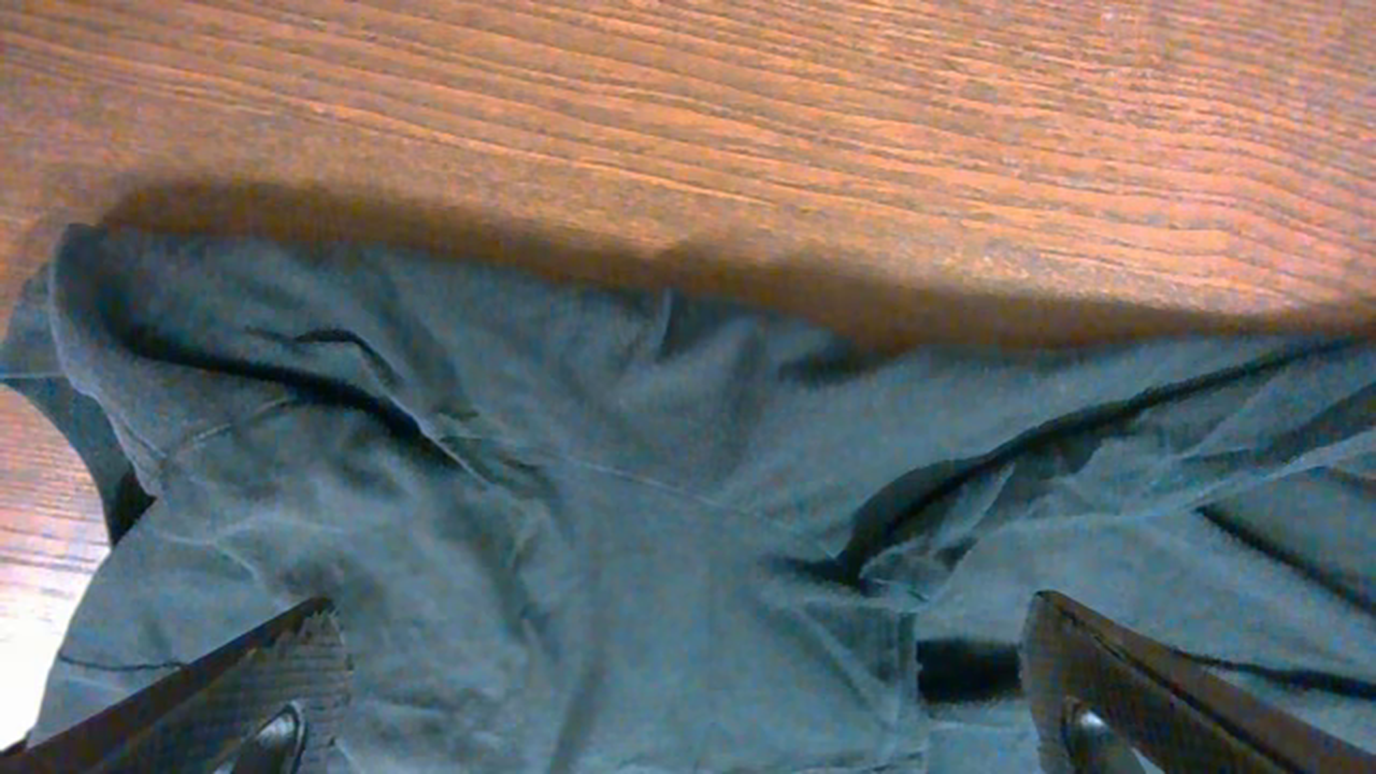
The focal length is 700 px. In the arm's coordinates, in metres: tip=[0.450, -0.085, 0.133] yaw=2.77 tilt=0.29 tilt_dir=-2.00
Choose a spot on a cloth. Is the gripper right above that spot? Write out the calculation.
Cloth: at (646, 495)
Where the gripper would land: (680, 432)
Offset right in the picture ≈ -0.011 m
Offset up in the picture ≈ -0.022 m
Picture right, in the arm's axes = (cos(yaw), sin(yaw)) = (cos(2.77), sin(2.77)) = (-0.932, 0.363)
Picture up, in the arm's axes = (-sin(yaw), cos(yaw)) = (-0.363, -0.932)
Move = offset right * picture right + offset up * picture up = -0.011 * (-0.932, 0.363) + (-0.022) * (-0.363, -0.932) = (0.018, 0.017) m
Goal = tip + move = (0.450, -0.085) + (0.018, 0.017) = (0.468, -0.068) m
Distance to move = sqrt(0.018^2 + 0.017^2) = 0.025 m
Lined up (within 0.02 m)? 0.025 >= 0.02, so no
